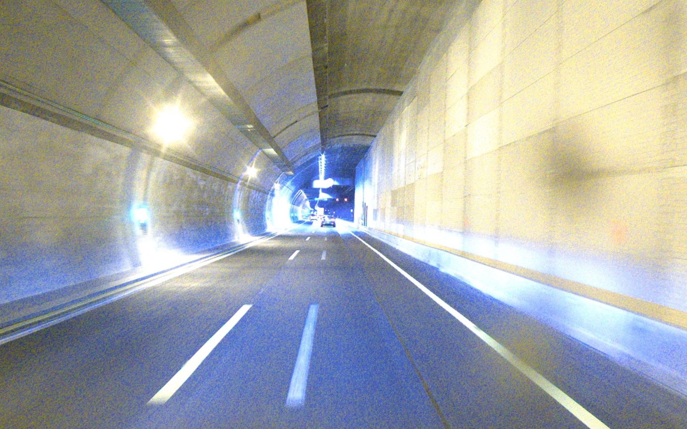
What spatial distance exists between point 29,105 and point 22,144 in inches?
25.8

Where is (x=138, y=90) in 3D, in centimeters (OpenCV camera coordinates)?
(-483, -277, 1576)

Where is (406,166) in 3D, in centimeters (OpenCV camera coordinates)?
(340, -251, 3608)

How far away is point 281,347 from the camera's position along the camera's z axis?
7.81 metres

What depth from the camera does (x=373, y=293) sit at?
13.4 metres

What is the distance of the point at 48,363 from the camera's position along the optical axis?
690 centimetres

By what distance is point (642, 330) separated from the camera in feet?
22.1

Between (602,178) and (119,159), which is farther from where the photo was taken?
(119,159)

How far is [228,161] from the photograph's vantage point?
102 feet

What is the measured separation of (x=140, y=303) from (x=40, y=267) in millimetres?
2083

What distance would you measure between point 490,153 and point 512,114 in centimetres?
219

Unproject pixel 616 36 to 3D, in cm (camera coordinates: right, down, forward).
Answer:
(391, -244, 951)

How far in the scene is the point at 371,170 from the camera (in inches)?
2534

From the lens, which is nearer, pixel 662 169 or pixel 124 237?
pixel 662 169

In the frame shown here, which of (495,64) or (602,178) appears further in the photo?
(495,64)

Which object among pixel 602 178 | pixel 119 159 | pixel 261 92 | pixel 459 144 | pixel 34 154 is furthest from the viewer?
pixel 261 92

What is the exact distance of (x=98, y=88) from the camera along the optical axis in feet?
44.8

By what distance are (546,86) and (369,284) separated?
18.6 ft

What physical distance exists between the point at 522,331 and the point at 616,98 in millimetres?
3426

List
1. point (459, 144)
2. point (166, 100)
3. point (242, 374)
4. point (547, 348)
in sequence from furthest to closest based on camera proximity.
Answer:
point (459, 144) > point (166, 100) > point (547, 348) > point (242, 374)

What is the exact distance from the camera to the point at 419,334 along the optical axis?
8.77 m

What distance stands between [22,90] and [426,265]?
13.3m

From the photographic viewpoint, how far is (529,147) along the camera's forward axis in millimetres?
13564
